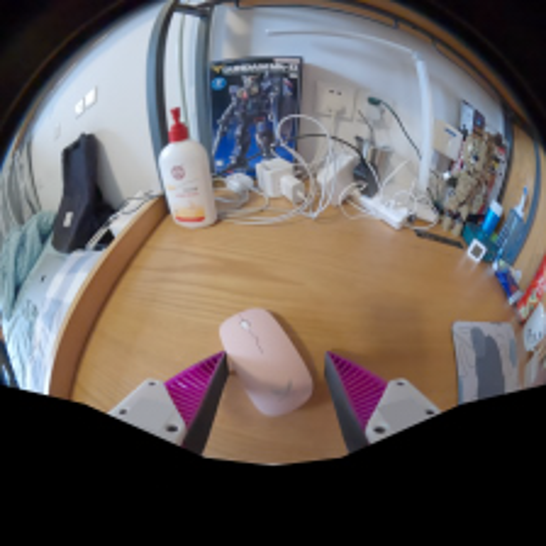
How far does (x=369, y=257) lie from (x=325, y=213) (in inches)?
4.77

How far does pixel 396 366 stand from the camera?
6.72 inches

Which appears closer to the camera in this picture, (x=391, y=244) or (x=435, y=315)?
(x=435, y=315)

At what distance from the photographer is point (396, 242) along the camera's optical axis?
0.992 ft

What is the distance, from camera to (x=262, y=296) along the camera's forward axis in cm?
23.4

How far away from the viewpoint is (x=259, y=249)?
0.944 feet

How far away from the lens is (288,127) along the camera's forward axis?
42.7 centimetres

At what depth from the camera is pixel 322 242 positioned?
0.30 metres

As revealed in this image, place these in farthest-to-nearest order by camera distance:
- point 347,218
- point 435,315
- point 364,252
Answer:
point 347,218 → point 364,252 → point 435,315

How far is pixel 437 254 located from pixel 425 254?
3.4cm

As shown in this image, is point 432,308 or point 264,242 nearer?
point 432,308

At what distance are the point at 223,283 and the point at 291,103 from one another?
0.44 m

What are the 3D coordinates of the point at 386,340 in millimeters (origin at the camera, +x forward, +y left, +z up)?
(191, -117, -70)

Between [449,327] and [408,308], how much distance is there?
2.84 inches

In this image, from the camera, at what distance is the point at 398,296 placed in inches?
9.00

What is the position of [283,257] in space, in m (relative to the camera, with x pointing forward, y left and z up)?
(0.277, -0.014, 0.020)

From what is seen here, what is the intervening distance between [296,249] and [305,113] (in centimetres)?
41.1

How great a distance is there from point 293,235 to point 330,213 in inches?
3.81

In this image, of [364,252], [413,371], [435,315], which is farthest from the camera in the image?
[364,252]

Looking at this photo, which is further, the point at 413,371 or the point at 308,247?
the point at 308,247

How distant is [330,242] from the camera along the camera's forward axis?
297mm

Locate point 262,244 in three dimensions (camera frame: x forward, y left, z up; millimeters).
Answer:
(295, 16, 38)

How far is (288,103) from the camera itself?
14.89 inches
